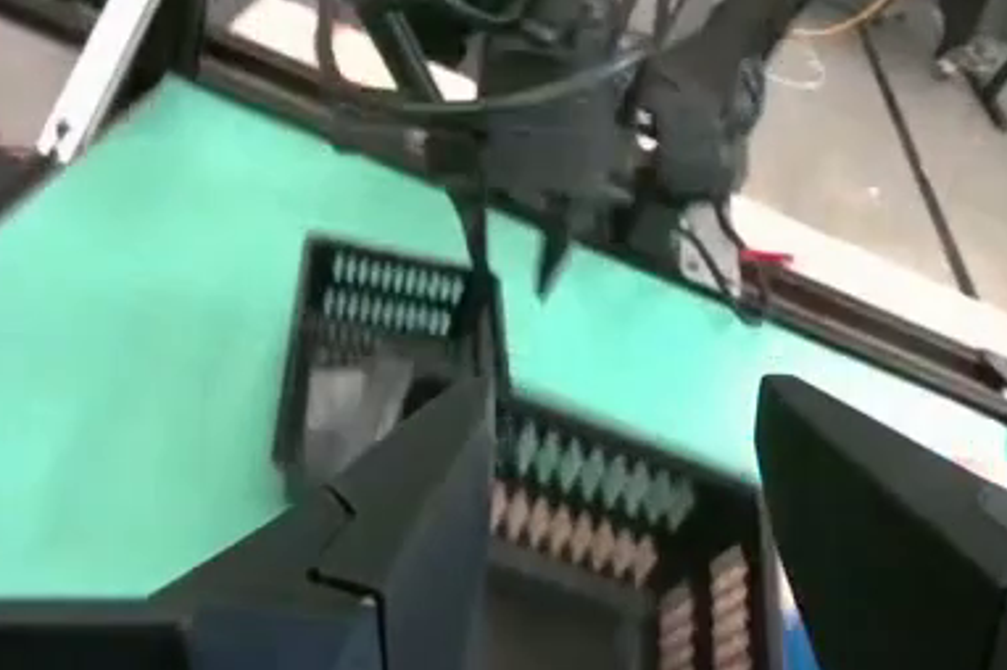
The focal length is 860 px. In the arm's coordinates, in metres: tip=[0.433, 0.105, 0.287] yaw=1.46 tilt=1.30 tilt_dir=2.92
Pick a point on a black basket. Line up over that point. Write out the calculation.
Black basket: at (620, 666)
Going straight down, the gripper lands: below the image
Error right in the image ≈ 0.060 m
Error up in the image ≈ 0.052 m
Image right, in the arm's axes = (cos(yaw), sin(yaw)) = (cos(1.46), sin(1.46)) = (0.111, 0.994)
Image up, in the arm's axes = (-sin(yaw), cos(yaw)) = (-0.994, 0.111)
Move = error right × image right + error up × image up = 0.060 × (0.111, 0.994) + 0.052 × (-0.994, 0.111) = (-0.045, 0.065) m
Goal = tip + move = (0.433, 0.105) + (-0.045, 0.065) = (0.388, 0.170) m
Length of the move = √((-0.045)² + 0.065²) = 0.079 m
Already lined up (within 0.02 m)? 0.079 ≥ 0.02, so no
